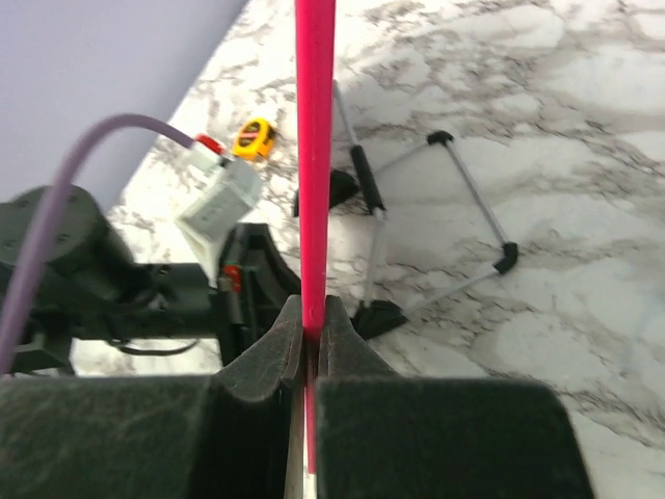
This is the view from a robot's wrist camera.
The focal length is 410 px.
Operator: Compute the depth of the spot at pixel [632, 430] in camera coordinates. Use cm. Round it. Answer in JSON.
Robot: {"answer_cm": 23}
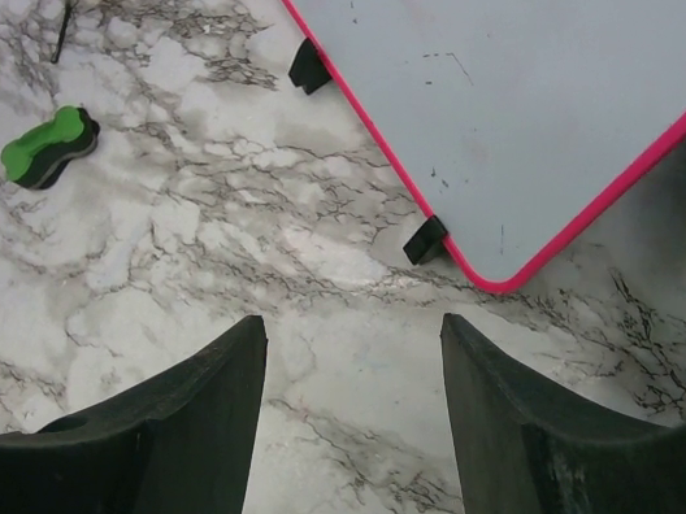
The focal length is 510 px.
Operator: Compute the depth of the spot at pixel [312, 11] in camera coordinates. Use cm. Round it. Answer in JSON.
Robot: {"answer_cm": 34}
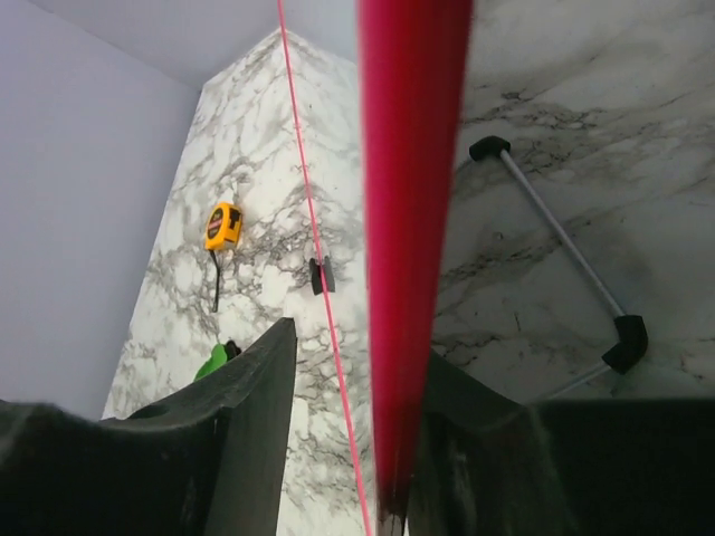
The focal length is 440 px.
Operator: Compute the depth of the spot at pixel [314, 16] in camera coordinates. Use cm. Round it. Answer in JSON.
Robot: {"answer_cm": 52}
